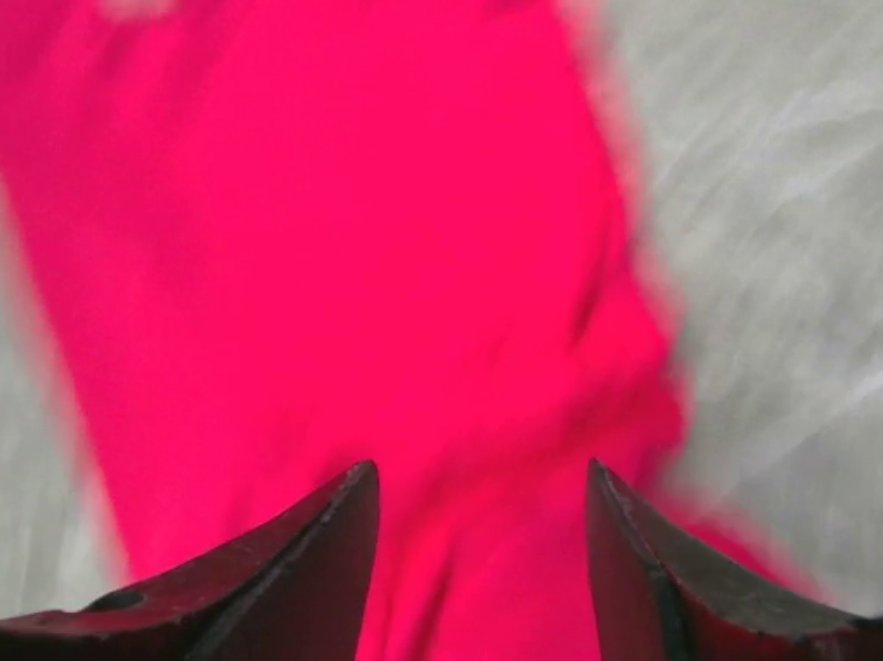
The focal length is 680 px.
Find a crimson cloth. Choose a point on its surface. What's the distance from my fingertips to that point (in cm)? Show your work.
Where the fingertips would meet: pixel (479, 479), depth ≈ 14.9 cm
Crimson cloth: pixel (322, 217), depth ≈ 27.4 cm
Ahead = object depth - fingertip depth = 27.4 - 14.9 = 12.5 cm
Right of the fingertips ≈ -6.8 cm
Down from the fingertips ≈ -9.0 cm
Total distance = √(ahead² + right² + down²) = √(12.5² + (-6.8)² + (-9.0)²) = 16.8 cm
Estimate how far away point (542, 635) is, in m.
0.278
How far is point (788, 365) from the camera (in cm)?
26.9
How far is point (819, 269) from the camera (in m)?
0.266
